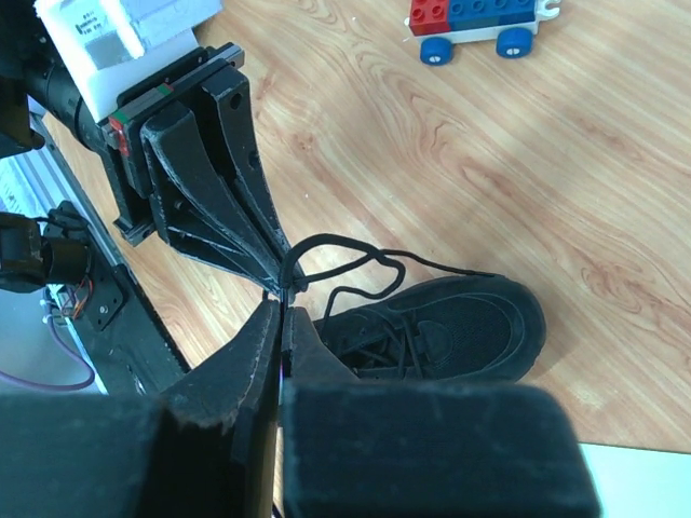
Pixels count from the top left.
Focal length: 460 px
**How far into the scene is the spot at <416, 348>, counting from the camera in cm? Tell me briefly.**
33.5 centimeters.

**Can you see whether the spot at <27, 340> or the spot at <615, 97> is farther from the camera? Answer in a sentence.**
That would be the spot at <27, 340>.

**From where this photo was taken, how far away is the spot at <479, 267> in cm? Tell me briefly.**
Roughly 40.0 centimeters from the viewpoint.

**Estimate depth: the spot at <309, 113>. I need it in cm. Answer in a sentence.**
I'd say 48.0 centimeters.

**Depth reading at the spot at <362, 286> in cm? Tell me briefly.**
Depth: 44.1 centimeters.

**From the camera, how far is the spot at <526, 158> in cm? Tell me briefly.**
Around 39.1 centimeters.

